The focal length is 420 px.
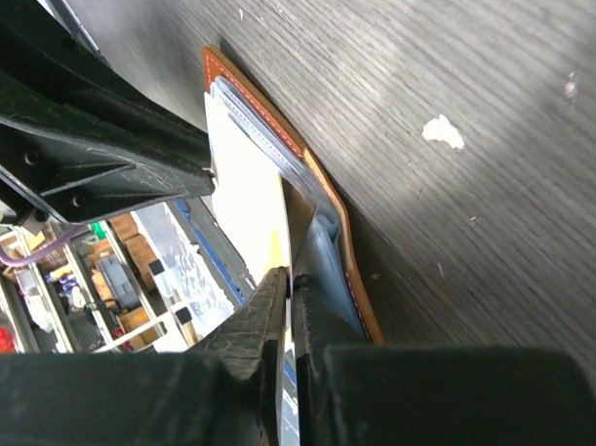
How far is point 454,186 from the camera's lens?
3.57 inches

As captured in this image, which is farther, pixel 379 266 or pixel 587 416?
pixel 379 266

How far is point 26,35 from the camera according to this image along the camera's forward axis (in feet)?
0.561

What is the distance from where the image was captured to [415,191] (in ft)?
0.335

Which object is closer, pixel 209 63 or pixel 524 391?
pixel 524 391

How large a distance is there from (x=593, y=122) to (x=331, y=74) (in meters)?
0.064

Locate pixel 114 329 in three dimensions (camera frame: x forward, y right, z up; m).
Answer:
(3.759, -1.644, -0.960)

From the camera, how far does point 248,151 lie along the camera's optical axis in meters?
0.161

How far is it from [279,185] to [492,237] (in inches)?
3.22

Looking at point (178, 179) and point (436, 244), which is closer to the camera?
point (436, 244)

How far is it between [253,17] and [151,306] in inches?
160.68

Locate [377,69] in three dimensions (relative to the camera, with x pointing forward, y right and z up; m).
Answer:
(0.094, 0.018, 0.034)

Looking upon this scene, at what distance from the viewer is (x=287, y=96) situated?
0.134 meters

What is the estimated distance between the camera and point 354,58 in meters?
0.099

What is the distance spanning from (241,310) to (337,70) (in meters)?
0.065

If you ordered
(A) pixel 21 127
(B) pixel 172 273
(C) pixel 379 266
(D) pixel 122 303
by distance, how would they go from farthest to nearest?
1. (D) pixel 122 303
2. (B) pixel 172 273
3. (A) pixel 21 127
4. (C) pixel 379 266

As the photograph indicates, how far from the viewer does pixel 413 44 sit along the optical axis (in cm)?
8.3

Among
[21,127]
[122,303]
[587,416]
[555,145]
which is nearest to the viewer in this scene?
[587,416]

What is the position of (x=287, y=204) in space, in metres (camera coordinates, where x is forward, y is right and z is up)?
(0.151, -0.004, 0.007)

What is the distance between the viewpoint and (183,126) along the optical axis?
0.191m

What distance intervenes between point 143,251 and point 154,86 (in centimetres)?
416.7

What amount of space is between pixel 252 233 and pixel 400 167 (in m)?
0.096

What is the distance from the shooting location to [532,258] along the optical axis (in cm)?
8.2
